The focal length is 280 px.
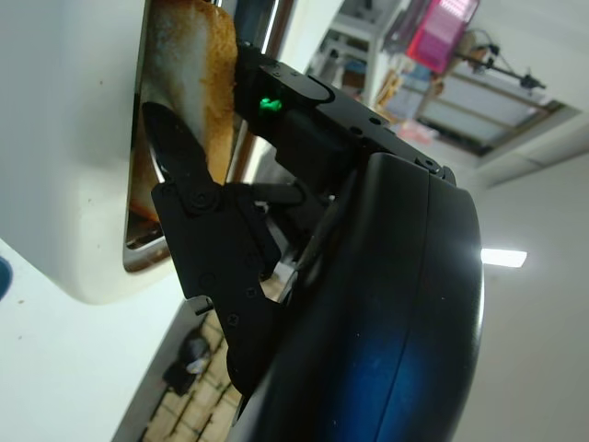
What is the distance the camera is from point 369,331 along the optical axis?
5.3 centimetres

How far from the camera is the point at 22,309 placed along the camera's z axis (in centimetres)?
25.9

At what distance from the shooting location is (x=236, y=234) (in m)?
0.075

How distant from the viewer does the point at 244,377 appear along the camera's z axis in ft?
0.206

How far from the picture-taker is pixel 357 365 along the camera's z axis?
0.168ft

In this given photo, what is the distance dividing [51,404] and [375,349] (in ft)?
1.769

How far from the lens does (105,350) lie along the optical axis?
0.430m

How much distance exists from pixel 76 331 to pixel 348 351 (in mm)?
420

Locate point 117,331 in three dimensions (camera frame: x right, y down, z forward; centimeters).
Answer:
(-26.5, 17.9, 43.2)

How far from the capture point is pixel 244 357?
0.210ft

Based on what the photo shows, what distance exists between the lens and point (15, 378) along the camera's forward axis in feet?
0.969

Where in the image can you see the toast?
(189, 74)

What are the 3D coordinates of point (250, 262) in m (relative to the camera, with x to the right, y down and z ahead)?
(-0.009, 0.012, 0.072)
